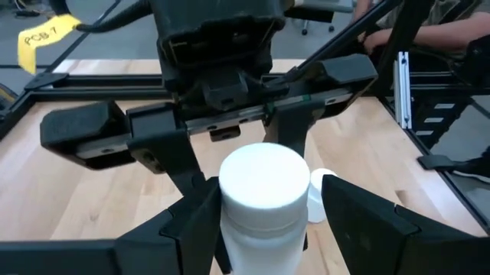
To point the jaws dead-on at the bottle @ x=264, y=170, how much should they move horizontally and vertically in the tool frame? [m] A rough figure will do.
0.00 m left / 0.01 m up
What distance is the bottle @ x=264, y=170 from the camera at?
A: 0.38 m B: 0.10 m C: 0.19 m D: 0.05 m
B: 0.10 m
